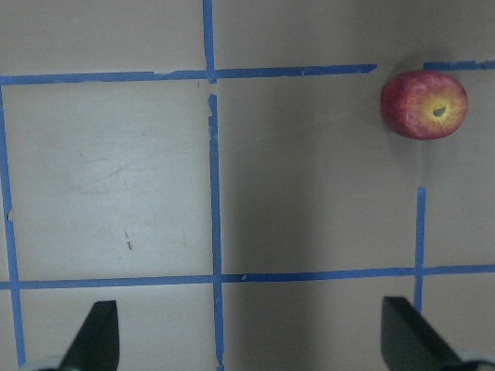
The distance between the camera and the red apple near (422, 102) comes out to 16.7 inches.
Laterally, the red apple near (422, 102) lies away from the gripper tips by 7.5 inches to the right.
The up/down offset of the red apple near (422, 102) from the tool axis, in the tool frame, is 3.0 inches up.
